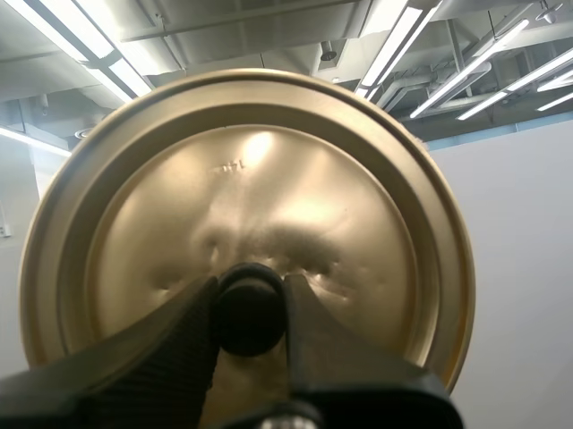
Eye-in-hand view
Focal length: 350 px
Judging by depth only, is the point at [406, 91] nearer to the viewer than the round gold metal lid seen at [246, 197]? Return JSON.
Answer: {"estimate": false}
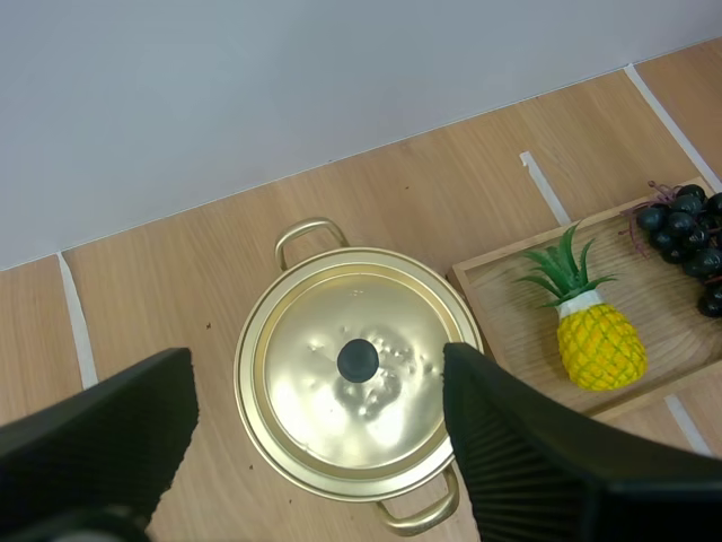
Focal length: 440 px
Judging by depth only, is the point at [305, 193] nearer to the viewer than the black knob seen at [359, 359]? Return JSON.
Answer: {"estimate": false}
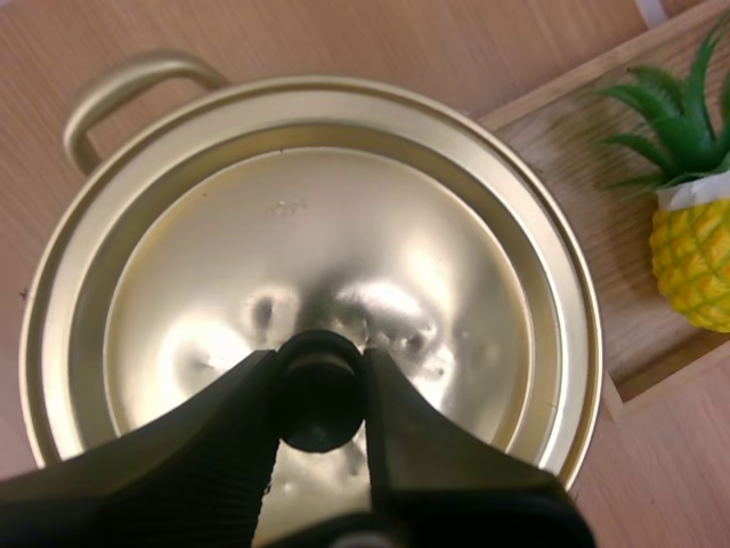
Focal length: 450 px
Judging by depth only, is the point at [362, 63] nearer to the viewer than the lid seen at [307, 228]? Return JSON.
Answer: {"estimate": false}
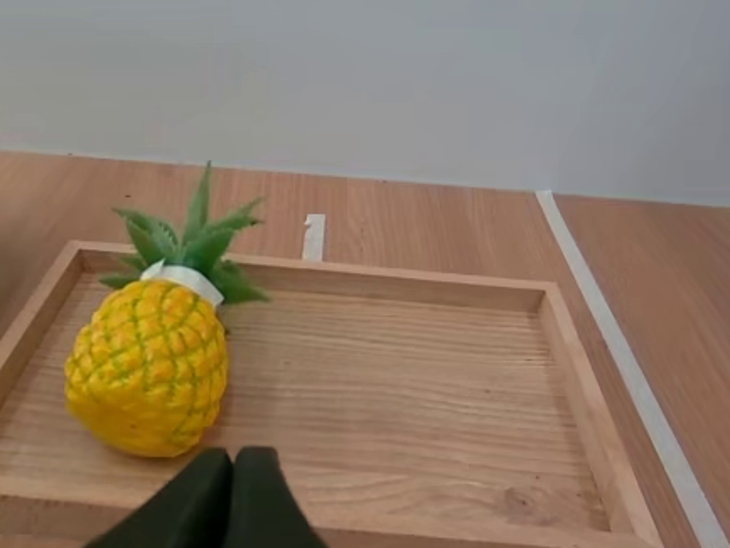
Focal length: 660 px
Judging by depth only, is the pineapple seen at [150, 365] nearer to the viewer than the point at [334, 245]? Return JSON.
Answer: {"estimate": true}
